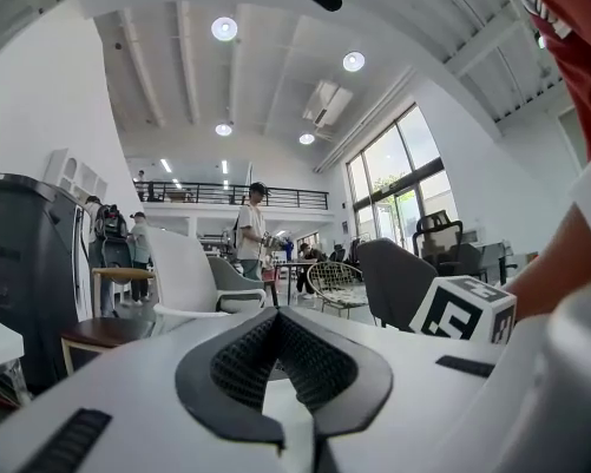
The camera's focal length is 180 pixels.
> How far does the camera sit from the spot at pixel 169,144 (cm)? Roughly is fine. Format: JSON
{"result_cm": 479}
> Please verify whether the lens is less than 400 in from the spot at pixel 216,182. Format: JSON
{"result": true}
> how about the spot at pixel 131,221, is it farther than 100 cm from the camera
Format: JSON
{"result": true}
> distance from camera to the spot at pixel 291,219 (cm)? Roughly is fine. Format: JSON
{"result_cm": 629}
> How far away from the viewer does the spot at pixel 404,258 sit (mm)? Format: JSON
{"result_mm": 626}
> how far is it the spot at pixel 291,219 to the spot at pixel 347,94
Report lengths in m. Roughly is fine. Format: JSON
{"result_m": 4.25}
